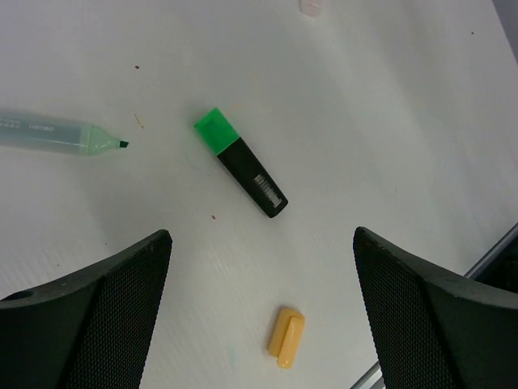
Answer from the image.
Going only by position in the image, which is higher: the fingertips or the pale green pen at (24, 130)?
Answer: The pale green pen at (24, 130).
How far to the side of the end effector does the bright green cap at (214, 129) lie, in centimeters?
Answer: left by 3.8
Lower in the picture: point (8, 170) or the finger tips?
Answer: The finger tips.
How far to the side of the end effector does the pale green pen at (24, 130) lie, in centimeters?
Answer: left by 16.0
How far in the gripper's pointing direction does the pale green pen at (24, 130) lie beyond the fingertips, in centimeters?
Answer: 8.9
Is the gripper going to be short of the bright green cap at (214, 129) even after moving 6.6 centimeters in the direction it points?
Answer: Yes.
